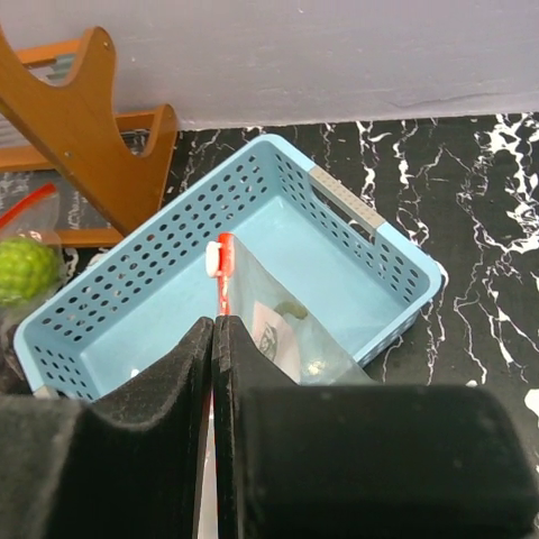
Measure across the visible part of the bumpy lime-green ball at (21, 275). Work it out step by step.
Physical span ≈ 6.6 cm
Endpoints: (3, 241), (33, 297)
Span in pixels = √((33 - 3)² + (297 - 241)²) = 64 px
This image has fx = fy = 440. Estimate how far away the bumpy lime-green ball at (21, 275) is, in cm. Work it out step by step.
Distance = focal length × physical span / span in pixels = 440 × 6.6 / 64 = 45.4 cm
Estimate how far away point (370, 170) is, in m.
0.455
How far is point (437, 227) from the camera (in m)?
0.410
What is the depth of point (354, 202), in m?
0.348
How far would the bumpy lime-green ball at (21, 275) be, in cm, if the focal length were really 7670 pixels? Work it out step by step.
Distance = focal length × physical span / span in pixels = 7670 × 6.6 / 64 = 791.0 cm
